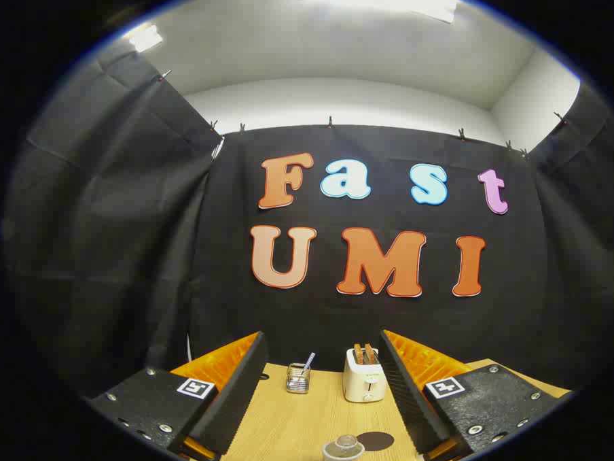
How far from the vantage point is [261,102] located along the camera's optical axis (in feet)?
5.104

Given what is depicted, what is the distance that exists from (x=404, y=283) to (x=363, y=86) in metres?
1.795

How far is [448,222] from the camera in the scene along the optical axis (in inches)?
31.07

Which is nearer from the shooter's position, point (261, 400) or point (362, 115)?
point (261, 400)

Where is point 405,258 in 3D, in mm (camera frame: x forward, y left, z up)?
(782, -375, -121)

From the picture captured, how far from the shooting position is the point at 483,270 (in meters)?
0.702

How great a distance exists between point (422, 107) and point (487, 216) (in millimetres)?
1216

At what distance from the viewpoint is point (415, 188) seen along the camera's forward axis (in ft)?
2.810

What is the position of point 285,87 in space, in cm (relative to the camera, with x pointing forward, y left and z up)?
(158.8, 22.1, 146.8)

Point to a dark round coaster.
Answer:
[375, 439]

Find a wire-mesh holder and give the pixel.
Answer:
[298,377]

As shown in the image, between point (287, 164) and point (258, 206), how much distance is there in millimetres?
271

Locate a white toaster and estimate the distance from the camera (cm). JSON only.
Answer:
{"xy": [365, 374], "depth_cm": 45.4}

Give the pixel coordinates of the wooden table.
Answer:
(285,430)

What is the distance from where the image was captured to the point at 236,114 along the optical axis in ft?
5.069

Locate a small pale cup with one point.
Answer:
(344, 455)

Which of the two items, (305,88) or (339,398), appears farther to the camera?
(305,88)

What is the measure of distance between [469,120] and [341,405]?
2.220m

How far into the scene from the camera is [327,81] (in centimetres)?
154.4

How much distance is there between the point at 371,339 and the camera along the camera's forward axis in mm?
730

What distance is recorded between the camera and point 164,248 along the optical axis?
819mm

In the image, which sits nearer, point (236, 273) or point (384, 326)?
point (384, 326)
